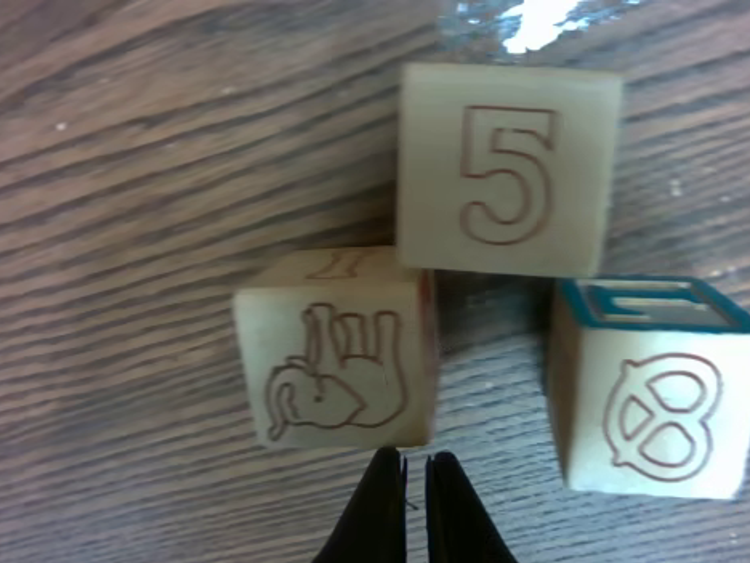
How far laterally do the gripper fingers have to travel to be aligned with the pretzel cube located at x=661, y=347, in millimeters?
36 right
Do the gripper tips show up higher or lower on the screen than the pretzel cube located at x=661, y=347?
lower
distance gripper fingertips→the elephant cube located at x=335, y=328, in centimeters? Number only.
3.4
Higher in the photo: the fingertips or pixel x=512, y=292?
pixel x=512, y=292
